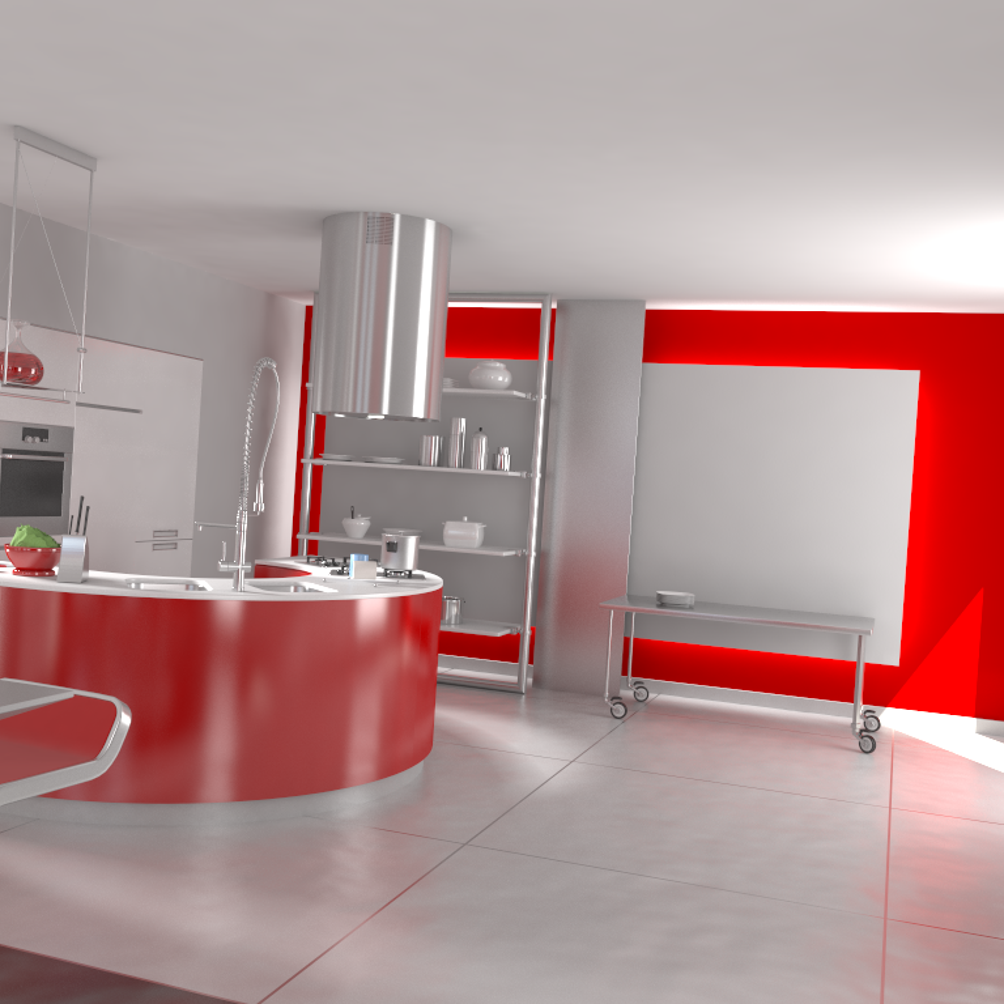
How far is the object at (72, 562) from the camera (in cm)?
447.2
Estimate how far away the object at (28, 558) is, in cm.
461.4
